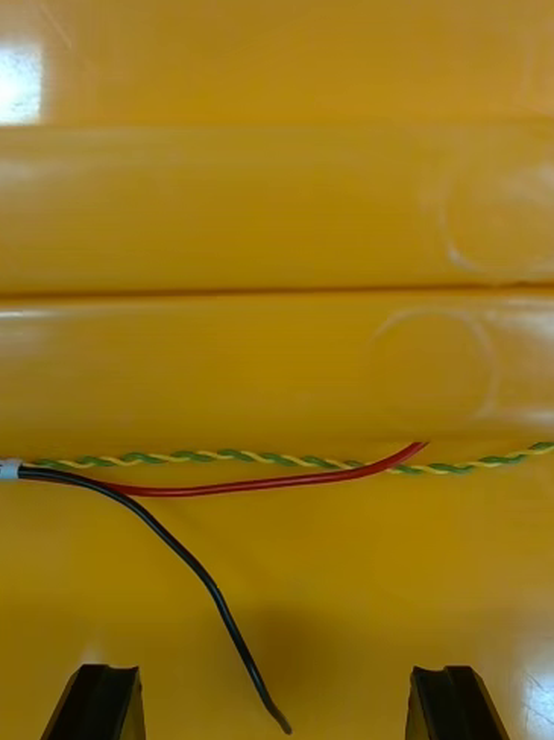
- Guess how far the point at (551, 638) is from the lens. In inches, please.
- ~5.1in
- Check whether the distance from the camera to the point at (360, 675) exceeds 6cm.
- Yes
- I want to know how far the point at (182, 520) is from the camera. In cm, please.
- ~12.8cm
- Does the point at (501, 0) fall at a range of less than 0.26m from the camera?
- Yes
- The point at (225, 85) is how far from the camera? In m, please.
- ~0.115m
